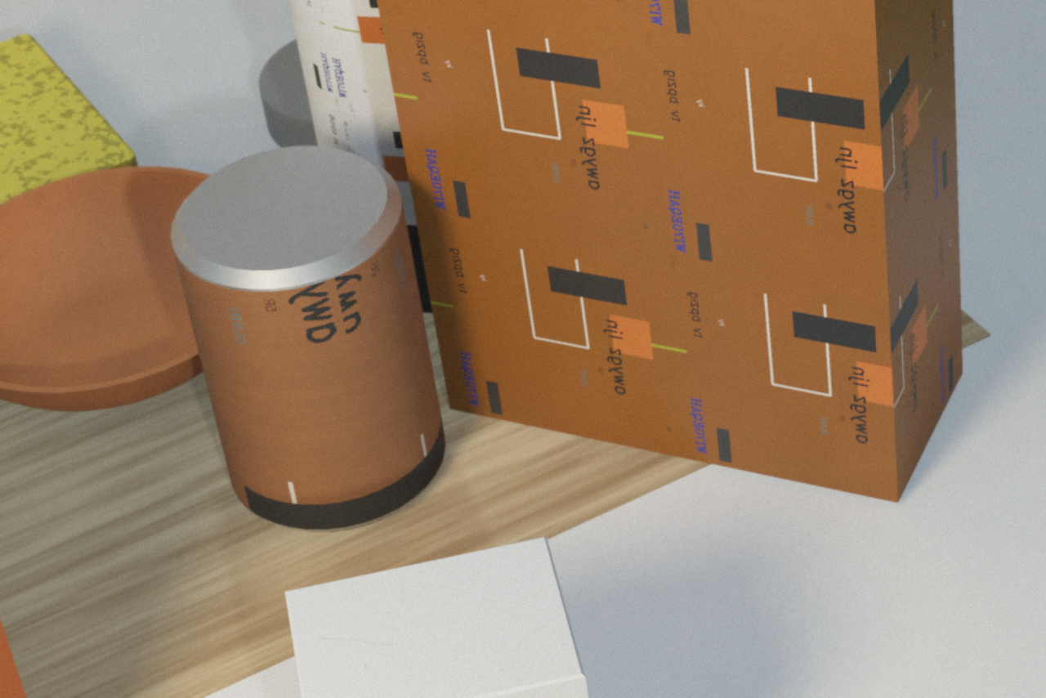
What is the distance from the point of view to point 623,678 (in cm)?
85.9

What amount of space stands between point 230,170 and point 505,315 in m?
0.103

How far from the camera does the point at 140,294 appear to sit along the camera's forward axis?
3.390 ft

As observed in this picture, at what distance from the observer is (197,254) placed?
0.868 metres

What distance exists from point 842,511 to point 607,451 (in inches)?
3.34

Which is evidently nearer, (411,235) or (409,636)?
(409,636)

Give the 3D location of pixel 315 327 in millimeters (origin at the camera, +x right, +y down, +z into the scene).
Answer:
(-65, -7, 867)

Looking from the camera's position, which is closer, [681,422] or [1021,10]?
[681,422]

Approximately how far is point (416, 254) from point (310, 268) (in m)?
0.140

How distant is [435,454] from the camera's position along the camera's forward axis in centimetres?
93.1

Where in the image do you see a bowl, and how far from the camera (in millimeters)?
[95, 291], 1038 millimeters

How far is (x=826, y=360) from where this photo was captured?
877 mm

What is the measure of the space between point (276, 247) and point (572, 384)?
12.2 centimetres

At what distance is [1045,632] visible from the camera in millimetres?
853

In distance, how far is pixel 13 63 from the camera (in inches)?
44.32

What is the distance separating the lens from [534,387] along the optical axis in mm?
941

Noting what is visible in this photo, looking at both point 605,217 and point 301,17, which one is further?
point 301,17

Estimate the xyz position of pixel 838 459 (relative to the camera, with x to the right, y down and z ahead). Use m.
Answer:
(0.102, 0.036, 0.902)
